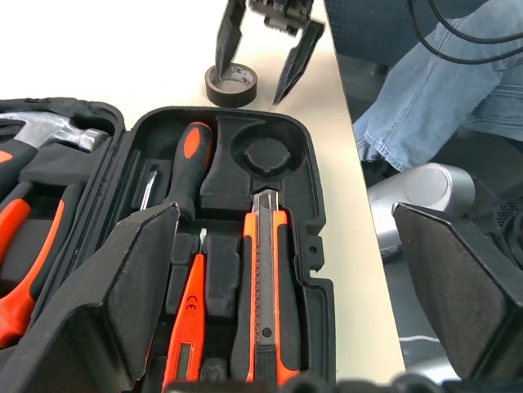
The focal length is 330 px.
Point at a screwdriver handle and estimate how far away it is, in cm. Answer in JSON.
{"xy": [191, 163], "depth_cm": 23.4}
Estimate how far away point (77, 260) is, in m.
0.186
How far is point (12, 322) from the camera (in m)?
0.167
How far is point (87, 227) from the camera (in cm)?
19.9
